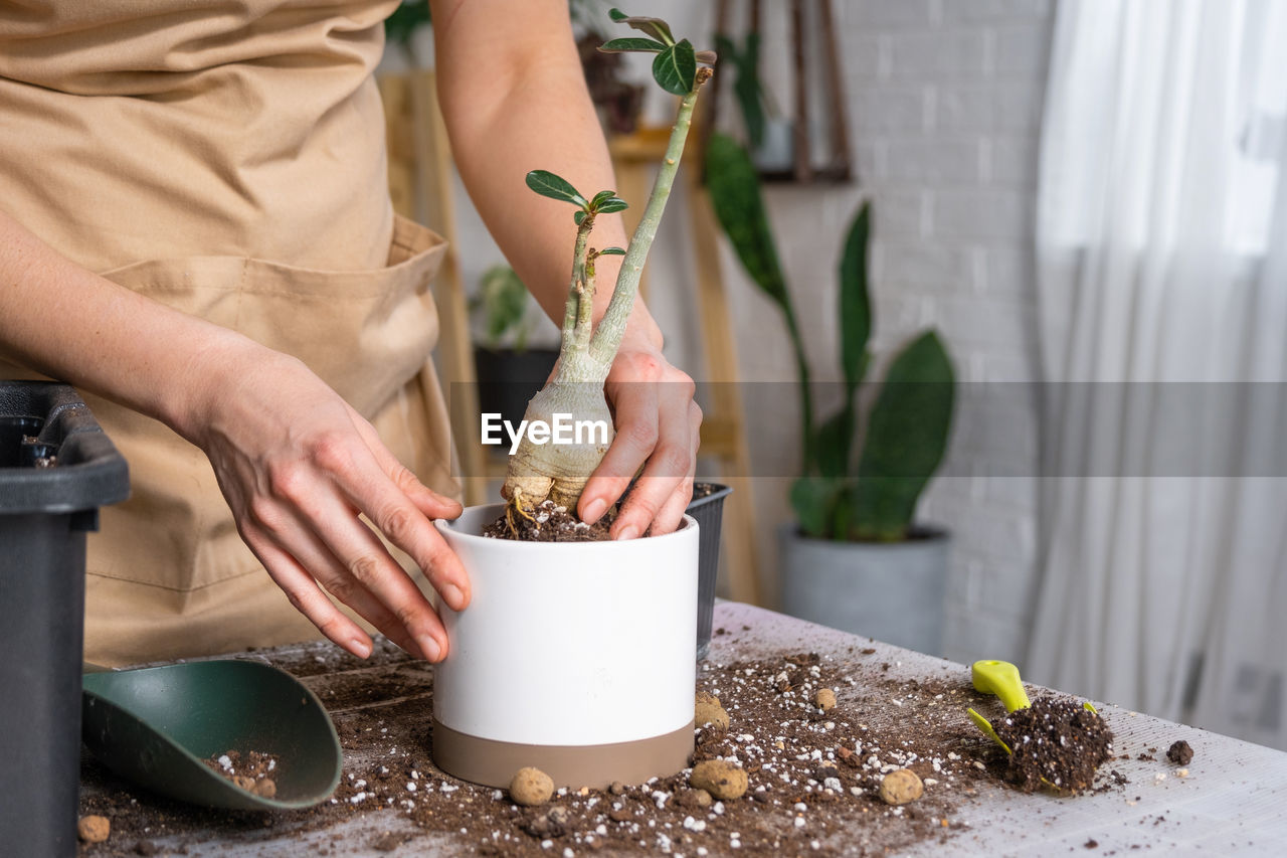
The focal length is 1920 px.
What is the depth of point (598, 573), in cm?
91.0
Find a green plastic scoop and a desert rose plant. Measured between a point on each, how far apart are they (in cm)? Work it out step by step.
Green plastic scoop: at (210, 727), depth ≈ 96.4 cm
Desert rose plant: at (579, 326), depth ≈ 94.5 cm
Difference in the image plane ≈ 27.4 cm
Depth difference = 96.4 - 94.5 = 1.9 cm
Total distance = sqrt(difference in the image plane^2 + depth difference^2) = sqrt(27.4^2 + 1.9^2) = 27.5 cm
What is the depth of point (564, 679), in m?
0.919
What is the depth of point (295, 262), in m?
1.185
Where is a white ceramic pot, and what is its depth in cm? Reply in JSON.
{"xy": [568, 659], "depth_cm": 91.6}
